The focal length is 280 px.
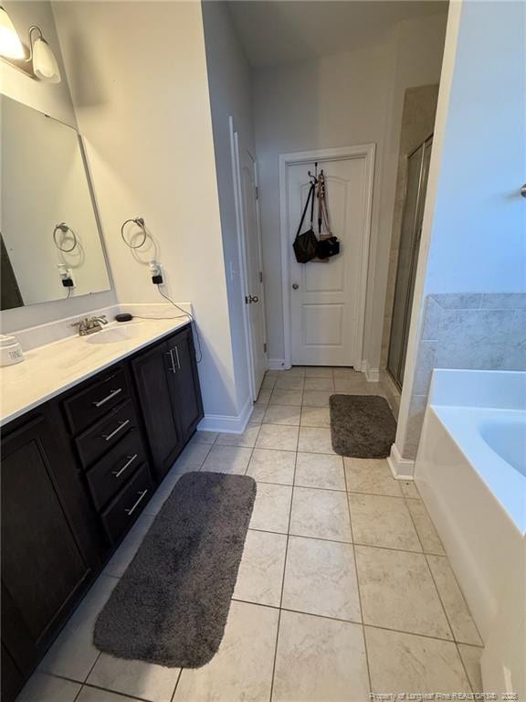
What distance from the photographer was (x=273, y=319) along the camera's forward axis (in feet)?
9.88

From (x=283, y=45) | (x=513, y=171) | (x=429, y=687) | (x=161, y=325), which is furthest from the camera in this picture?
(x=283, y=45)

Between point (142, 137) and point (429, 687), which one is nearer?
point (429, 687)

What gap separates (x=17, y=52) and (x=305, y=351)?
2799mm

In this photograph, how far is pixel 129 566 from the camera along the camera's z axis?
4.03 ft

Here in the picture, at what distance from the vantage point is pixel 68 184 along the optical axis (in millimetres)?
1588

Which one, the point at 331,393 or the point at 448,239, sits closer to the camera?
the point at 448,239

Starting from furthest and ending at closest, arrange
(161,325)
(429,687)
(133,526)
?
(161,325) > (133,526) > (429,687)

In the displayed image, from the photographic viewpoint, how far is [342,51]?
7.32 ft

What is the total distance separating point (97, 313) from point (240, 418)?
1.20 metres

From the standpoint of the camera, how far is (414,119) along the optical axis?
6.96 ft

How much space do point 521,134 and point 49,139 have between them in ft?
7.28

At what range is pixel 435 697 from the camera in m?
0.83

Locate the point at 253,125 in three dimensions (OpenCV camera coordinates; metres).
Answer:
(-0.09, -2.01, 2.47)

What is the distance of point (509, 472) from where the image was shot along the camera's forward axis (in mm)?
990

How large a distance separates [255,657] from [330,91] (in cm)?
356

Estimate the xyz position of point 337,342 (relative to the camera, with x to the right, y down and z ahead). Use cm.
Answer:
(81, -9, 301)

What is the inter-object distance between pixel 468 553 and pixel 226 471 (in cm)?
122

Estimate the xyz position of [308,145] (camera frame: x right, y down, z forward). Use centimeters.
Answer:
(41, -184, 248)

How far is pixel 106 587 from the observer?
1.16 meters

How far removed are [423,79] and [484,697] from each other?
3.34 meters

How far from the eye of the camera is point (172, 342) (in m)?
1.63

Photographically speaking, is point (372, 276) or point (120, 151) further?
point (372, 276)
